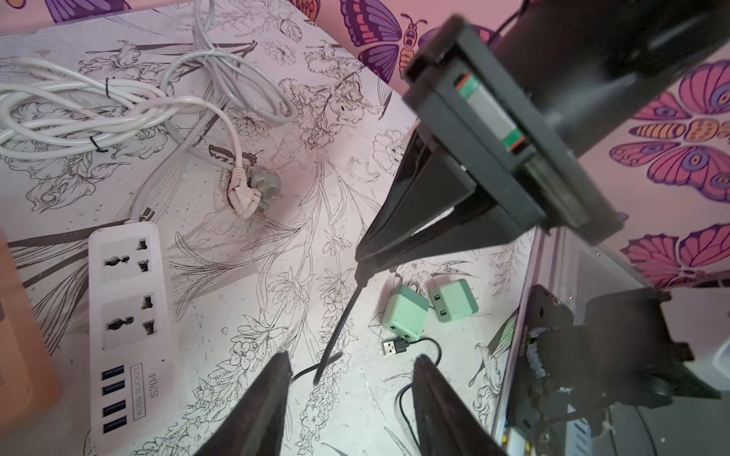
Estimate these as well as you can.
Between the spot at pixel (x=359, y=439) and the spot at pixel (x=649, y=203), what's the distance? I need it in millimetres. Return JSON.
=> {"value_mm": 584}
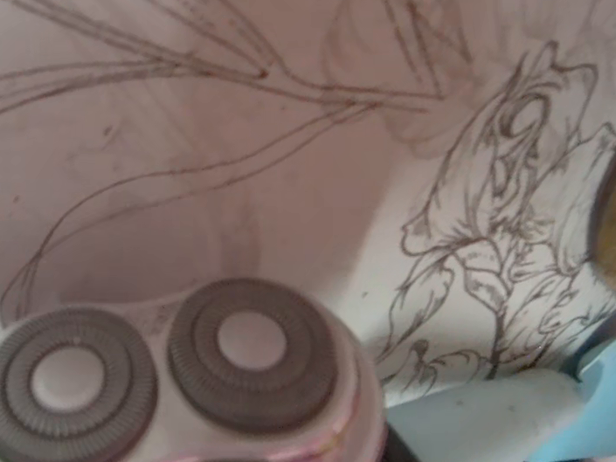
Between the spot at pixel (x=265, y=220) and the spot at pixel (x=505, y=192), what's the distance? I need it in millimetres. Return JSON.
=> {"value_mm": 65}
